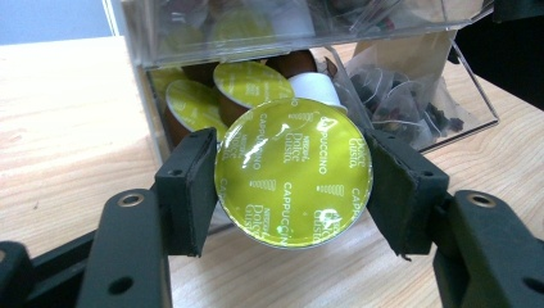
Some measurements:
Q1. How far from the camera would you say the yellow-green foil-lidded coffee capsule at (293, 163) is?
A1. Depth: 8.6 cm.

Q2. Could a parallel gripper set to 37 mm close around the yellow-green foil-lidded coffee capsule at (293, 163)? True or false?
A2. false

